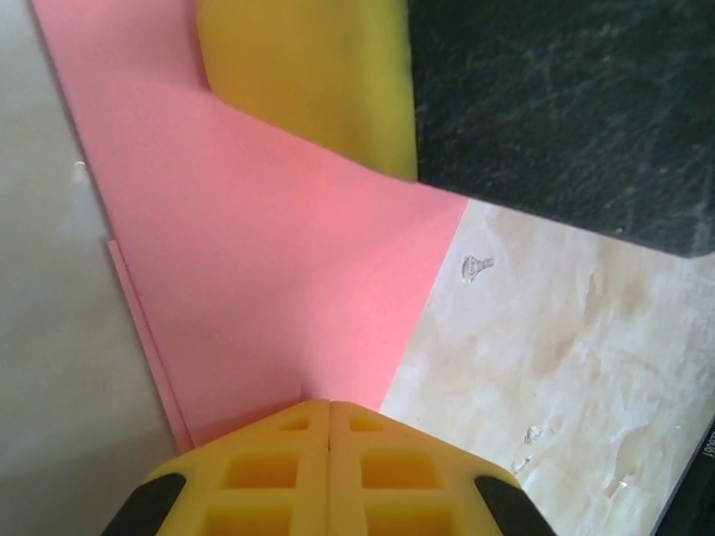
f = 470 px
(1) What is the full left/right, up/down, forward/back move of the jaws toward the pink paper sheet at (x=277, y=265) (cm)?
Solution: left 1.0 centimeters, up 3.2 centimeters, forward 0.8 centimeters
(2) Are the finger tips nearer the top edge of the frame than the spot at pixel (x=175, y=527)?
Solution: yes
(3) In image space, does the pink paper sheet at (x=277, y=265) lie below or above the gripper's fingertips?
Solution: above
